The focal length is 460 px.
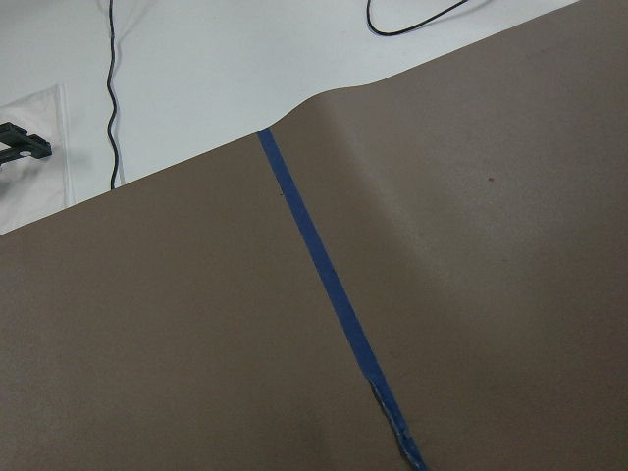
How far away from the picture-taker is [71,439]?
262mm

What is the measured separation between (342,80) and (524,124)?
24.7 cm

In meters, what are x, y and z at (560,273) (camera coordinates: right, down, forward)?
(0.140, 0.020, 0.259)

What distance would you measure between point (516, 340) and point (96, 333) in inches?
9.93

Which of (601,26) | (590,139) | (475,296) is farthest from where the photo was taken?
(601,26)

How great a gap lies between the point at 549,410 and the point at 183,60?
540 mm

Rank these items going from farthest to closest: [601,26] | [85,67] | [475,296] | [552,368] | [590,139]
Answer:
[85,67]
[601,26]
[590,139]
[475,296]
[552,368]

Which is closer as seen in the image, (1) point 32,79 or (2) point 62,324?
(2) point 62,324

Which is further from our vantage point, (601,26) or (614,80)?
(601,26)

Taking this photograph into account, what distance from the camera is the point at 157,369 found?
27.3cm

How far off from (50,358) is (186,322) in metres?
0.091

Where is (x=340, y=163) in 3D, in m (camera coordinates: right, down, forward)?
(0.019, -0.052, 0.319)

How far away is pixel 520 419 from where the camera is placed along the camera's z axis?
0.227m

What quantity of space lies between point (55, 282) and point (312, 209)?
184mm

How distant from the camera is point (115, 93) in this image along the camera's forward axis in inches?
22.02

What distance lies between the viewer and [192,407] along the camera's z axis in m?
0.259

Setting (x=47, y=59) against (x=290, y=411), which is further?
(x=47, y=59)

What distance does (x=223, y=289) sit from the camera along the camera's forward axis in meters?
0.290

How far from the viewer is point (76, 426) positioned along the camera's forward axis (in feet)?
0.871

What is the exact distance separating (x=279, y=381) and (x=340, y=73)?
1.229 feet

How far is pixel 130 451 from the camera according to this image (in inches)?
9.94

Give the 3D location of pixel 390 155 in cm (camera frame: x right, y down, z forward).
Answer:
(5.2, -5.7, 31.7)

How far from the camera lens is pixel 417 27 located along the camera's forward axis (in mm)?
530
